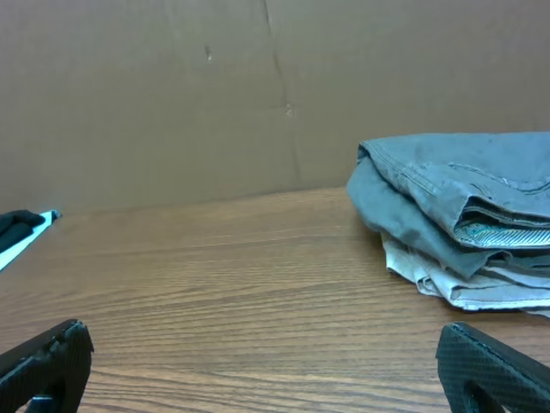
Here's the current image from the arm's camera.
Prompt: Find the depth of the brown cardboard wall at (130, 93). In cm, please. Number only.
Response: 61.0

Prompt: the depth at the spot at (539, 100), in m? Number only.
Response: 0.533

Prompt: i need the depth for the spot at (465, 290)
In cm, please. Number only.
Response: 32.0

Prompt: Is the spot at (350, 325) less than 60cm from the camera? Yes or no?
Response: Yes.

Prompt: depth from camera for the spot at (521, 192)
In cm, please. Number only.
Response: 36.7

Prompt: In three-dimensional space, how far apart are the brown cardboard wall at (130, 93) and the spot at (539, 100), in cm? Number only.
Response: 62.3

